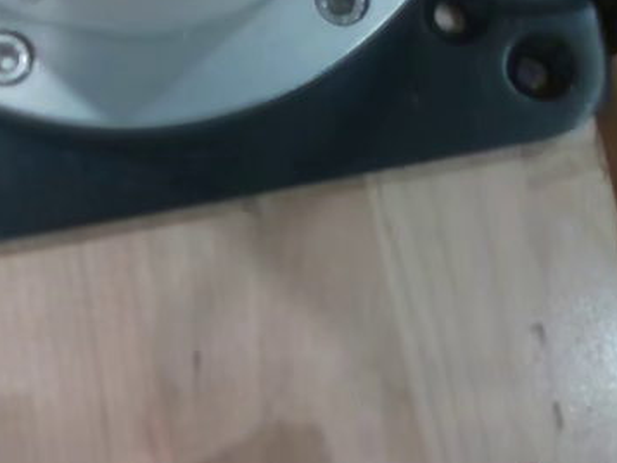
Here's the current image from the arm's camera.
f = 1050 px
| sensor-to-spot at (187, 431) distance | 7.1 inches |
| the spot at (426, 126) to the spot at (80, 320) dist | 2.7 inches |
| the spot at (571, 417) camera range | 7.5 inches |
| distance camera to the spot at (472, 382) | 7.4 inches |
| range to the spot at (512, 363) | 7.4 inches |
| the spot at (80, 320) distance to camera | 7.0 inches |
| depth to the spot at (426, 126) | 7.3 inches |
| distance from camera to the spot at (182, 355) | 7.1 inches |
